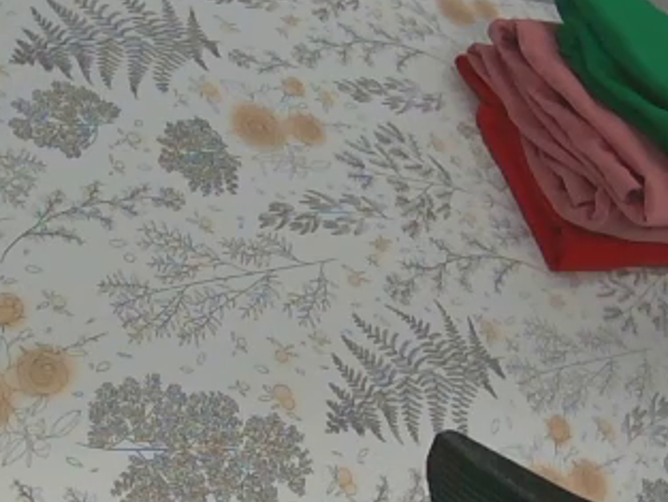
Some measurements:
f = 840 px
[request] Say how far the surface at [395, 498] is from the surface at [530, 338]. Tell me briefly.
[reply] About 185 millimeters apart.
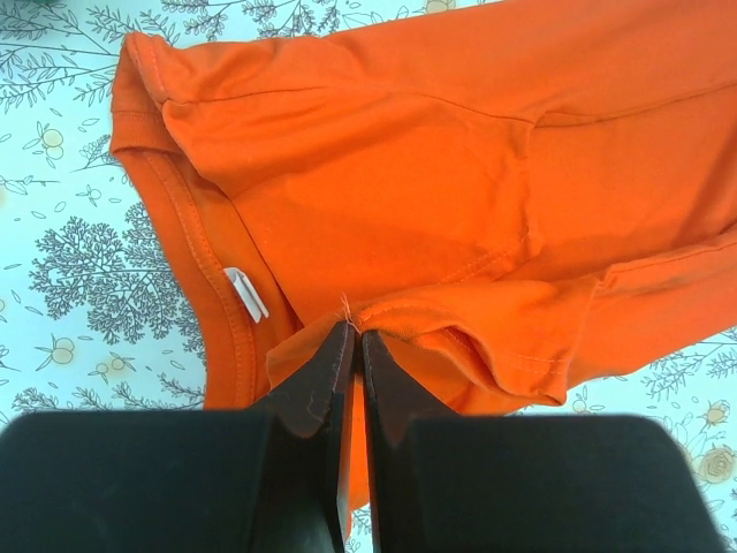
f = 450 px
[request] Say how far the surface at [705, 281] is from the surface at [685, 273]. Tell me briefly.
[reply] About 30 millimeters apart.
